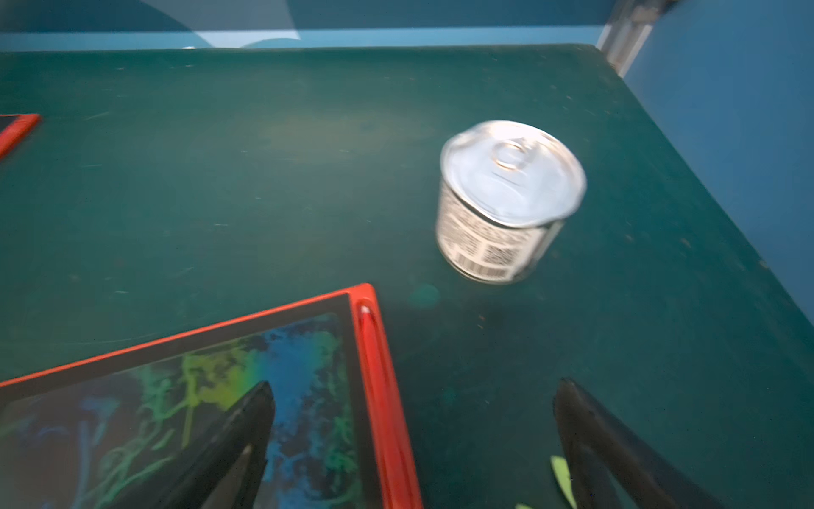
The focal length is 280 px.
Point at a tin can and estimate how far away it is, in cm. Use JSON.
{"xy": [513, 177], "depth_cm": 16.5}
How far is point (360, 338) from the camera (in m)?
0.17
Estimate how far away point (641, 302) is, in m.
0.19
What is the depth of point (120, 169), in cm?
24.5
